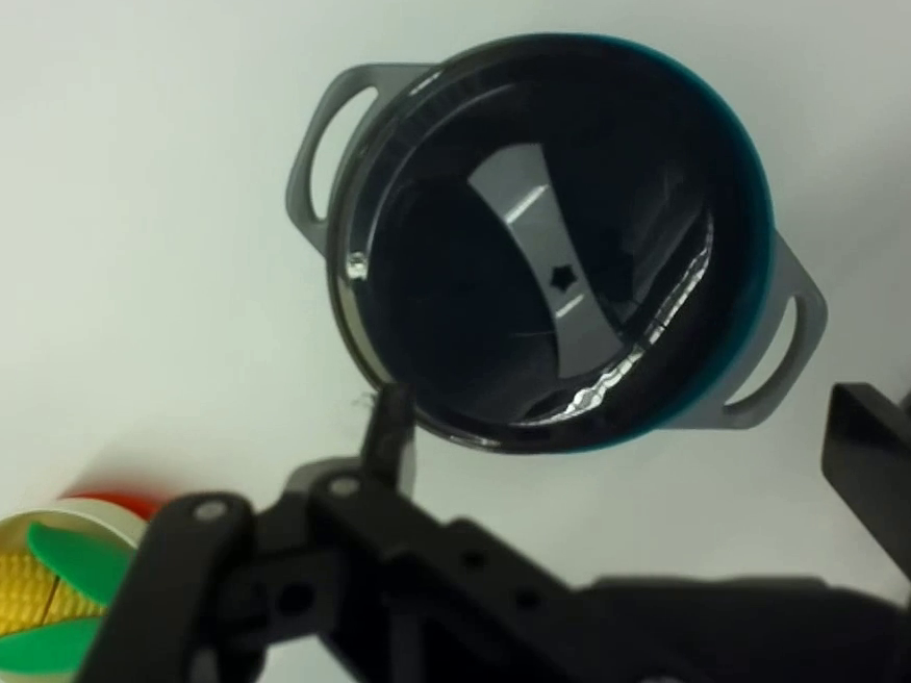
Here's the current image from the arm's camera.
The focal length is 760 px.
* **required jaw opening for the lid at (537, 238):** 10.7 centimetres
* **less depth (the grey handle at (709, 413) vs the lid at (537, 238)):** The lid
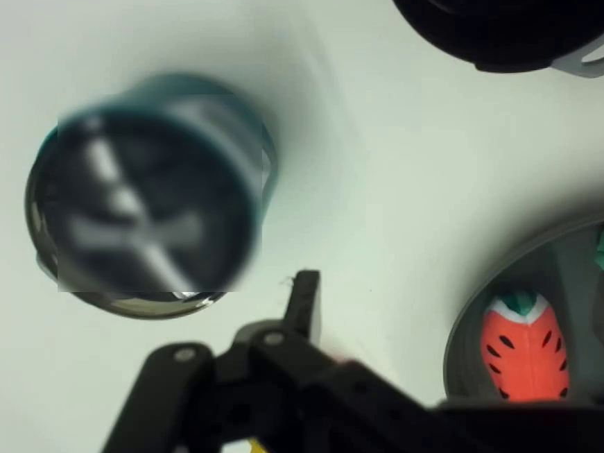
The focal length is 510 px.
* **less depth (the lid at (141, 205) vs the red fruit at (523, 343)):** The lid
